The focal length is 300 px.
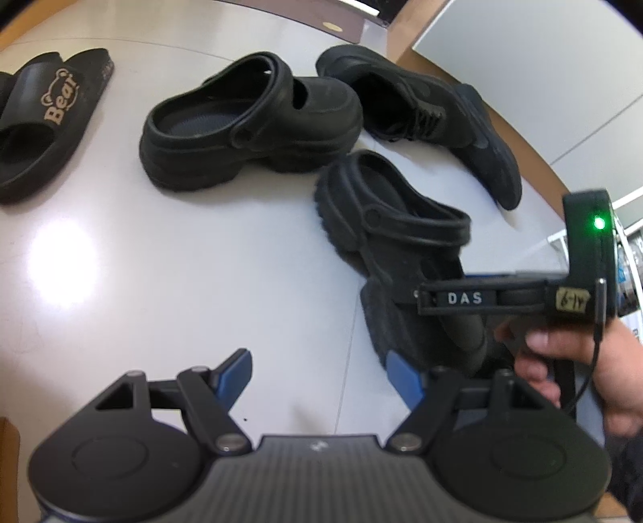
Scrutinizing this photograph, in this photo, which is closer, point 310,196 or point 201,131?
point 201,131

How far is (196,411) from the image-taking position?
0.229ft

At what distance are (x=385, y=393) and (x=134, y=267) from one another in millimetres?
266

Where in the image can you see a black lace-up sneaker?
(434, 113)

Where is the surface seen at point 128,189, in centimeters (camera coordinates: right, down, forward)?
(-19.0, -9.5, 24.1)

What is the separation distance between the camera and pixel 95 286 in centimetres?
20.3

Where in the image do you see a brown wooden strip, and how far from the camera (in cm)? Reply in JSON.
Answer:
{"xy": [535, 153], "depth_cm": 57.3}

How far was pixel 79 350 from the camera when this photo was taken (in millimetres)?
181

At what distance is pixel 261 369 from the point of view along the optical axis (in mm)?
242

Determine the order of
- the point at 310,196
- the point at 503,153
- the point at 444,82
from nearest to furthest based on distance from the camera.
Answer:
1. the point at 310,196
2. the point at 444,82
3. the point at 503,153

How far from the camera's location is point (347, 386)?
0.876 ft

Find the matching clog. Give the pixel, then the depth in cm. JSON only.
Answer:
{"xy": [249, 121], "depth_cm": 22.7}

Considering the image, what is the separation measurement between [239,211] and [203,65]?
0.932ft

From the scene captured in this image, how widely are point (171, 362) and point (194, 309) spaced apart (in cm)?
4.9

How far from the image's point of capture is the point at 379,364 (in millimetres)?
288

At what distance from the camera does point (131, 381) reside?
0.259ft

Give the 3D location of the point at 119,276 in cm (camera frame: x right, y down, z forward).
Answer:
(-17.3, -0.7, 21.6)

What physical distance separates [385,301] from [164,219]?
219 millimetres

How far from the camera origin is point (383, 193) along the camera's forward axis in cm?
29.1

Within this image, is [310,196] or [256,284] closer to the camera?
[256,284]
